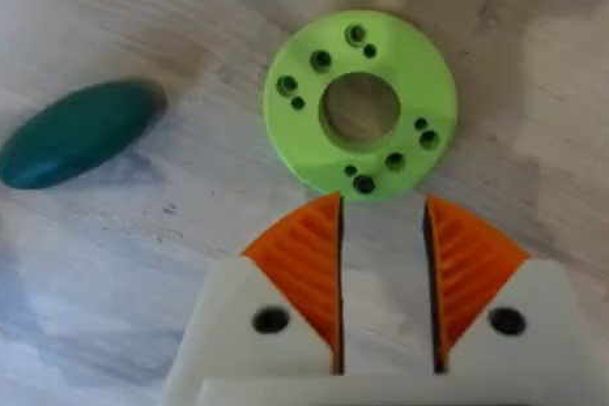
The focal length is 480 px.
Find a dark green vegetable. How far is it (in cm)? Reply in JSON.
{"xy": [80, 133], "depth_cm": 21.6}
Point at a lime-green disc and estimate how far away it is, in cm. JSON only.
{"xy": [360, 103], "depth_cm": 23.2}
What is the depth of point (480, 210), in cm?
25.5
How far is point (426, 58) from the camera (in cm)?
20.8
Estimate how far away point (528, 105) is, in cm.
23.3
